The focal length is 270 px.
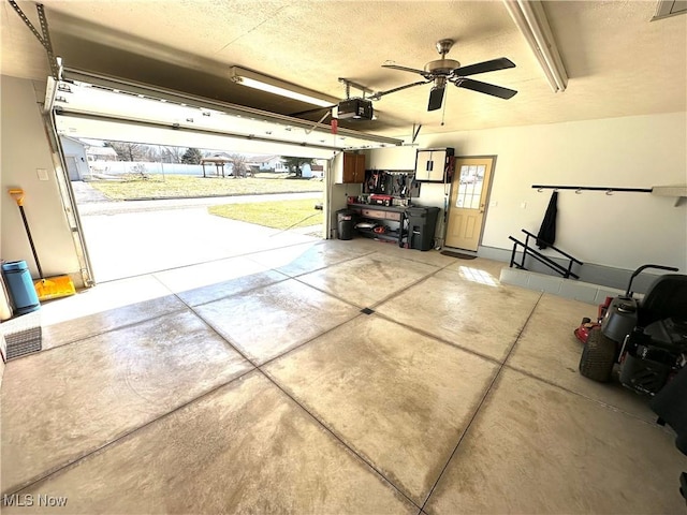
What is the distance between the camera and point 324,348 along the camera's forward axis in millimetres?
2742

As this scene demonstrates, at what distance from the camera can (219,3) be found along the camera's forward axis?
5.72ft

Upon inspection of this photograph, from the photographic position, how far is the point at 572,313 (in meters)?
3.59

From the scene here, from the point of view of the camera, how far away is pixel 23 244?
346 centimetres

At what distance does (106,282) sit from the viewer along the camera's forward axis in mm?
4219

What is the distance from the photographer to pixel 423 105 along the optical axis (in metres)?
4.05

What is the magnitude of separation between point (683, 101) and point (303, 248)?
6.48 metres

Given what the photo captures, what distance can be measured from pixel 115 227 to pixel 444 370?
9.93 metres

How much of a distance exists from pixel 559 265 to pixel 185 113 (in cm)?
669

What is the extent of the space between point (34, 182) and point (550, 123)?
8.11 meters

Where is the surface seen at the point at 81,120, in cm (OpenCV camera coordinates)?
(-328, -171, 332)

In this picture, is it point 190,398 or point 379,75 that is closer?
point 190,398

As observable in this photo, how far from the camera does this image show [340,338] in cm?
291

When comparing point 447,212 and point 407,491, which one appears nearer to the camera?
point 407,491

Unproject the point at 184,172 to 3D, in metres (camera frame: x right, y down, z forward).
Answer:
(-11.71, -6.27, 19.48)

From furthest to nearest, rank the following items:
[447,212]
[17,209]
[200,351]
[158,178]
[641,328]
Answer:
[158,178]
[447,212]
[17,209]
[200,351]
[641,328]

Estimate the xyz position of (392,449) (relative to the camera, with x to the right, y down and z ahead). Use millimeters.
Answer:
(317, 1244, 1722)

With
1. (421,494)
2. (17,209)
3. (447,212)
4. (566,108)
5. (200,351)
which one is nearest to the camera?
(421,494)

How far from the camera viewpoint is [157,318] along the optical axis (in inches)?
127

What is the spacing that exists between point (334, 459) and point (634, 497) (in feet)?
5.52

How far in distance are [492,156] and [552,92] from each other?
254 cm

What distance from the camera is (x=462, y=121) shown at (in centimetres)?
507

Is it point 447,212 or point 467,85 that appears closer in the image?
point 467,85
